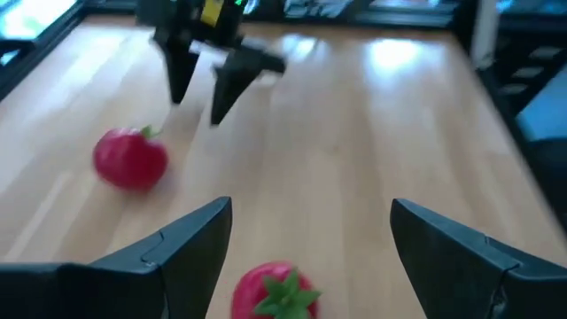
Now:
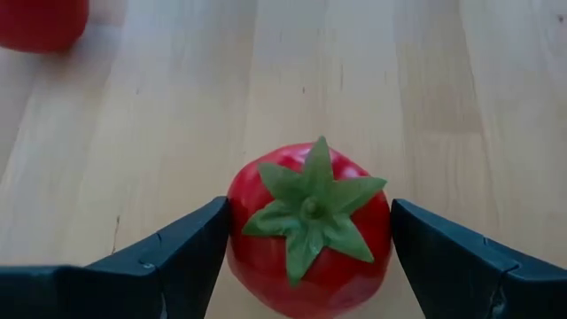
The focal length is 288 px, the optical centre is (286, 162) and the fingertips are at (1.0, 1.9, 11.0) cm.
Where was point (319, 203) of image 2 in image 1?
[291, 300]
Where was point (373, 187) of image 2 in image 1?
[315, 295]
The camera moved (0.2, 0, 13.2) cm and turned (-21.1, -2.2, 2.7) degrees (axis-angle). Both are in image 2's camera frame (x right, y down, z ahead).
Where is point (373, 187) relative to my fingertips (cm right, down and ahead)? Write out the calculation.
Same point in image 1: (315, 295)
Lens distortion: small
Corrected for the turn = (315, 295) rotated by (21.1, 2.2, -2.7) degrees = (327, 179)
Shift in x = 327 - 373 = -46 px
Pixels from centre = 327 - 286 = 41 px
Depth = (focal length × move right - pixels from centre × move ahead) / shift = (288 × 0.2 - 41 × 13.2) / (-46) = (57.6 - 541.2) / (-46) = -483.6 / (-46) = 10.5 cm
Right of the camera = (x - centre x) × depth / focal length = (373 - 286) × 10.5 / 288 = 3.2 cm
Down from the camera = (y - centre y) × depth / focal length = (187 - 162) × 10.5 / 288 = 0.9 cm
Offset = (right, down, depth) - fingertips = (3.2, 0.9, 10.5) - (1.0, 1.9, 11.0) = (2.2, -1.0, -0.5) cm
Would the fingertips close on that exact spot? maybe
